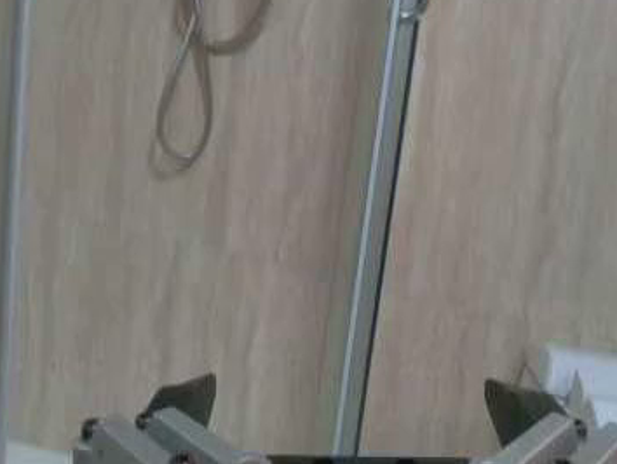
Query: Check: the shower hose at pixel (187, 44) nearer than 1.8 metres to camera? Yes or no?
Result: yes
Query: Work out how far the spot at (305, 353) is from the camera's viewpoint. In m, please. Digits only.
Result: 1.33
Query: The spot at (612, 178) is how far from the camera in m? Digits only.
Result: 1.27
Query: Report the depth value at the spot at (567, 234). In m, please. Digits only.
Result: 1.29
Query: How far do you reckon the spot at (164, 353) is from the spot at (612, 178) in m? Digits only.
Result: 1.08
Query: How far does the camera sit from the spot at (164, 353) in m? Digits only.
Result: 1.36
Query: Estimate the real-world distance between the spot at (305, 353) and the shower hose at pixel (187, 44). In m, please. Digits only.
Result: 0.59
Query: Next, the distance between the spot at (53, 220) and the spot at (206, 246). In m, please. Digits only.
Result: 0.36
